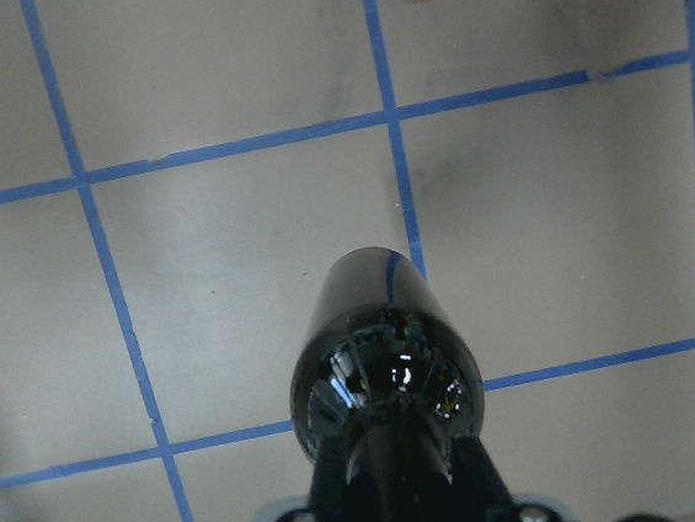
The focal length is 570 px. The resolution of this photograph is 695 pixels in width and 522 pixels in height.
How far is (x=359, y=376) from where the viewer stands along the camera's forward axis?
192mm

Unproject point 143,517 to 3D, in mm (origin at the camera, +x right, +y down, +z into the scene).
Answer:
(-183, 230, 515)

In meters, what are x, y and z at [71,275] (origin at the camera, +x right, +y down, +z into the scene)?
(-0.220, 0.011, 0.460)

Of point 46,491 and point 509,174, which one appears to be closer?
point 509,174

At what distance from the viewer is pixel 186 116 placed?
43.2 cm

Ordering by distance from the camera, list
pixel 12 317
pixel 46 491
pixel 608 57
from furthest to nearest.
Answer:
pixel 46 491 > pixel 12 317 > pixel 608 57

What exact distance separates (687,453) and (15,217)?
2.000ft

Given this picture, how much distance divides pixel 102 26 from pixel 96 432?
1.082 feet

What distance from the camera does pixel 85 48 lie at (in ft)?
1.375

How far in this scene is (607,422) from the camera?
50.1 centimetres

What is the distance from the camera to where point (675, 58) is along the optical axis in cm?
42.7

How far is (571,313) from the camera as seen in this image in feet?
1.560

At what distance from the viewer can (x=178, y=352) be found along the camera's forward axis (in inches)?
18.82

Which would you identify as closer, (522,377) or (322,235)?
(322,235)

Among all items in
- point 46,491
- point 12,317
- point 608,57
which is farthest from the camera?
point 46,491

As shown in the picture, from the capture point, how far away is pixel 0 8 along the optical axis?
1.350 ft

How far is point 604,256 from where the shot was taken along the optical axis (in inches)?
18.28

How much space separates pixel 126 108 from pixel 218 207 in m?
0.099

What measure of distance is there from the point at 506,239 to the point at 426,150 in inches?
3.85

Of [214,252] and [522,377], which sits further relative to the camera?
[522,377]

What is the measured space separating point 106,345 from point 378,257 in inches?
11.04

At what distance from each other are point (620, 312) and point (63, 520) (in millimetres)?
522

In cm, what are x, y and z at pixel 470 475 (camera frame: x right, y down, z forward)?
(2.9, 5.1, 13.4)
